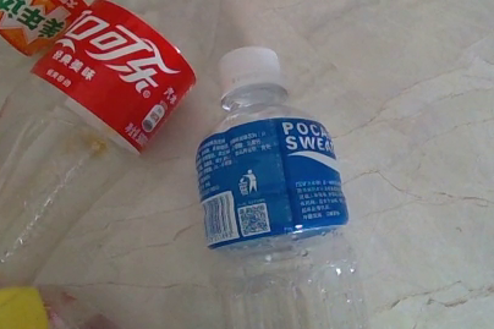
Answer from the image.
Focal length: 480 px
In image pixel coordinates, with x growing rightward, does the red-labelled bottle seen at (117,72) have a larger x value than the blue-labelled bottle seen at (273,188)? No.
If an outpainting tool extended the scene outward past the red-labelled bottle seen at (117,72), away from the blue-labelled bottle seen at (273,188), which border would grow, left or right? Left.
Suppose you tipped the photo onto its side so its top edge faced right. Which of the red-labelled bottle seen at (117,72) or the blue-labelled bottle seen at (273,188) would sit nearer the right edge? The red-labelled bottle.
